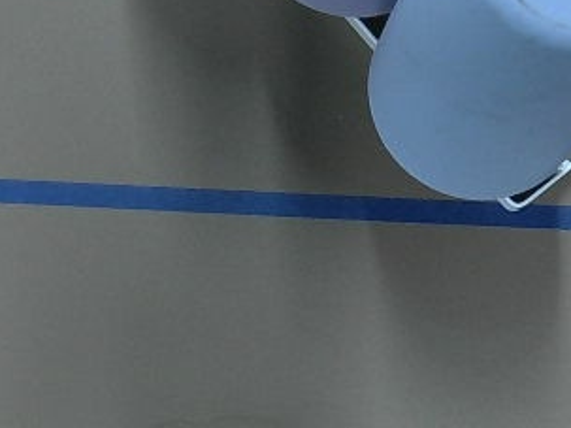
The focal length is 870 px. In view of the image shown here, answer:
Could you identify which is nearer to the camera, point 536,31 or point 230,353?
point 536,31

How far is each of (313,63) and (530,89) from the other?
0.518ft

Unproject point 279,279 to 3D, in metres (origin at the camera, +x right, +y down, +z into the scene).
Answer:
(-0.002, 0.028, 0.369)

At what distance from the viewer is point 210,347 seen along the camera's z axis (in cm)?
36.9

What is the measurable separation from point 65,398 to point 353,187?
15.1cm

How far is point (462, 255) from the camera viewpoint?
1.199 feet

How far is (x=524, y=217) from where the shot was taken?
365 mm

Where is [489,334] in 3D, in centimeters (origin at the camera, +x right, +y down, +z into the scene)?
(8.6, 5.1, 36.1)

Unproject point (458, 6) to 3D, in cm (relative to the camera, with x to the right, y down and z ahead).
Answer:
(4.5, -5.4, 22.8)

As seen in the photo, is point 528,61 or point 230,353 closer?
point 528,61

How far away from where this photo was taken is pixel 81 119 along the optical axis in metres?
0.381

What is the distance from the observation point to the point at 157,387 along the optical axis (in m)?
0.369

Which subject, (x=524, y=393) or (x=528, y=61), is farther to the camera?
(x=524, y=393)

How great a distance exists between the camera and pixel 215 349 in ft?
1.208

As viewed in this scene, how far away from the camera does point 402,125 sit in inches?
10.73

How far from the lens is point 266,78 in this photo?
0.376m

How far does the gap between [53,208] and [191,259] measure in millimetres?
62

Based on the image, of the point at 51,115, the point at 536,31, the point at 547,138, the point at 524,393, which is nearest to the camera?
the point at 536,31

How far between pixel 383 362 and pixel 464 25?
0.578 ft

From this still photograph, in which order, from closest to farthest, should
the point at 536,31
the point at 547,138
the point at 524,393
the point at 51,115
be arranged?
the point at 536,31 → the point at 547,138 → the point at 524,393 → the point at 51,115

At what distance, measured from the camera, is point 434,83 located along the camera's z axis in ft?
0.814

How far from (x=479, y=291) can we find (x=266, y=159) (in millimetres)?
106
